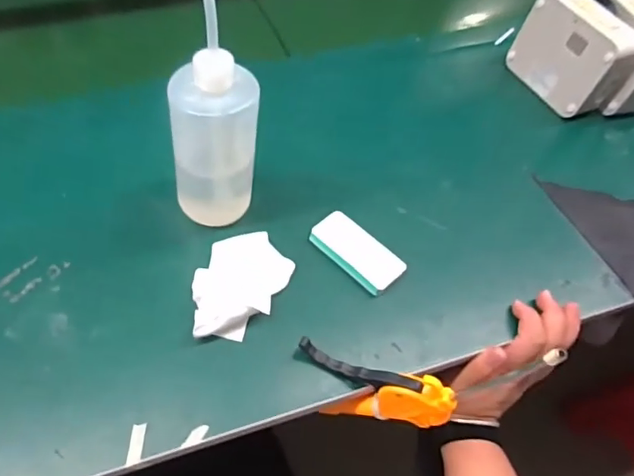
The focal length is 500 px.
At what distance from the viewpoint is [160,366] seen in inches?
16.02

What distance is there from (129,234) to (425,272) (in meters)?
0.303

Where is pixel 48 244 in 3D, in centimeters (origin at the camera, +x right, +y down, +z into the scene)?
(-26.4, 0.6, 45.9)

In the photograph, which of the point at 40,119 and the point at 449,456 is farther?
the point at 40,119

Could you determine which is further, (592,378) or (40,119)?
(592,378)

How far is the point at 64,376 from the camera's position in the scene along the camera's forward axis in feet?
1.270

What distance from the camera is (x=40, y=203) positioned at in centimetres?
48.5

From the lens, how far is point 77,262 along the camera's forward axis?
45.5 centimetres

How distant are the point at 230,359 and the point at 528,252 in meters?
0.330

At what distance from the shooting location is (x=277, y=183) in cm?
54.2

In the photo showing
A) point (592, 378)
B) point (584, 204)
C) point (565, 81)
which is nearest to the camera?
point (584, 204)

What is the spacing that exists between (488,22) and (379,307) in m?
0.519

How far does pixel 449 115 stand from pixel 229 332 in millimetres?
394

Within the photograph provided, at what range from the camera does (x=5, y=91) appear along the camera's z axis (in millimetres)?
847

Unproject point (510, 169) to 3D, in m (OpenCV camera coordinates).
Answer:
(0.212, -0.073, 0.620)

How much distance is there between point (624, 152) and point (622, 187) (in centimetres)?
5.7

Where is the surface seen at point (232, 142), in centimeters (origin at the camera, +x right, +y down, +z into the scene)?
(-7.6, -8.1, 43.9)

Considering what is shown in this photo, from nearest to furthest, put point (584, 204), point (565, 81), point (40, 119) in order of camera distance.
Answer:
point (40, 119) < point (584, 204) < point (565, 81)

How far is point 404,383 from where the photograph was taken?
41.1 centimetres

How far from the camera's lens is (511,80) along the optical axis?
2.365 ft

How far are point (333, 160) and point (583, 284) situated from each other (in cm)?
28.0

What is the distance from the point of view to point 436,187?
0.588 meters

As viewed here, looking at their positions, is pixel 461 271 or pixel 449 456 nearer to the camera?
pixel 449 456
